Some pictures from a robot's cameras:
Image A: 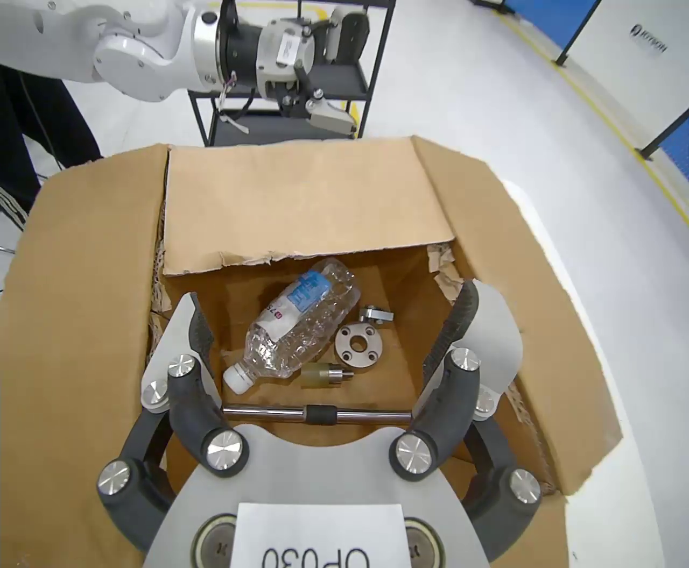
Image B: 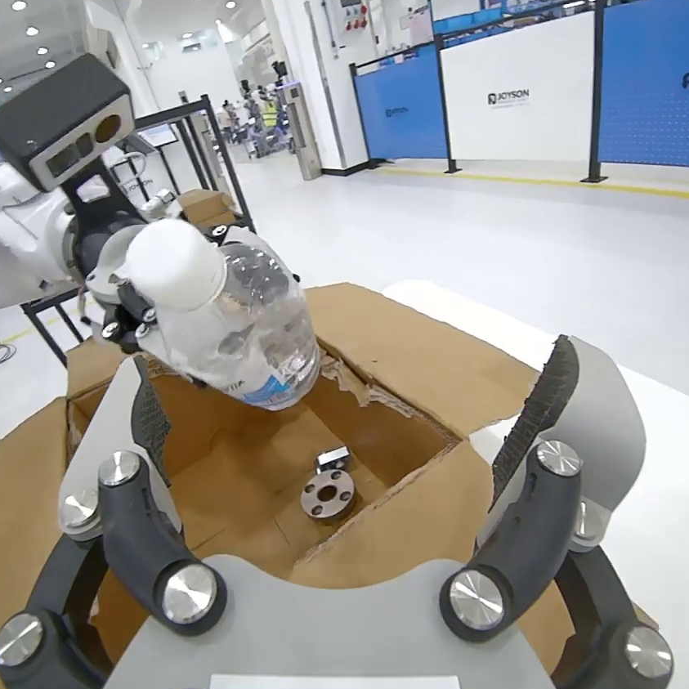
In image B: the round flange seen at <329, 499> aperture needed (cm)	5.5
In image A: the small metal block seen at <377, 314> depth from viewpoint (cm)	32.5
